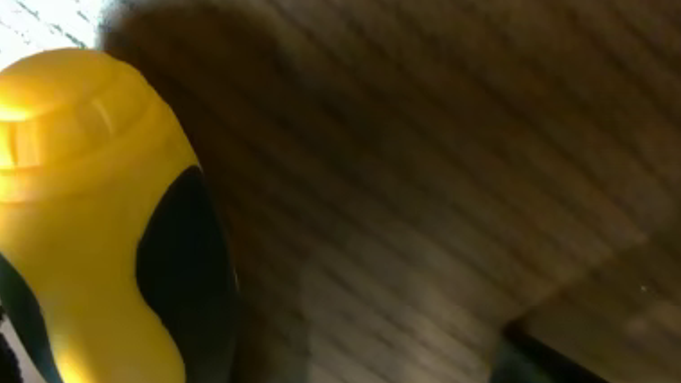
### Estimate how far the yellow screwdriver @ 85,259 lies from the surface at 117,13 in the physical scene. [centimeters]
3.4

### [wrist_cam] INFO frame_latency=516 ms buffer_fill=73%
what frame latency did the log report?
516 ms

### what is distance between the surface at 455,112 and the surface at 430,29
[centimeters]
1.2

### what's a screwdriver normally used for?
turning screws

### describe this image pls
A blurry close-up of a yellow handle with black grips, likely a screwdriver, at the left on a dark brown wood-grain surface, with a dark object poking in at the bottom.

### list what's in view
yellow and black handle, brown wood-grain surface, dark object at bottom edge

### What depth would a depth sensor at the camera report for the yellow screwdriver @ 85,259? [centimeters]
6.0

